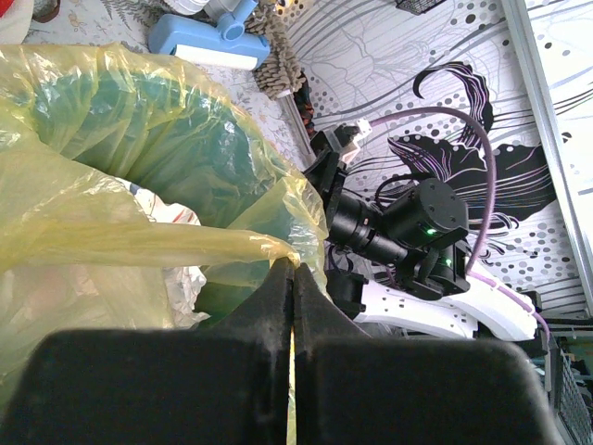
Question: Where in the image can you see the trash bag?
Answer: (111, 232)

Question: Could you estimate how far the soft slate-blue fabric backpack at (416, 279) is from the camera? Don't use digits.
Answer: no soft slate-blue fabric backpack visible

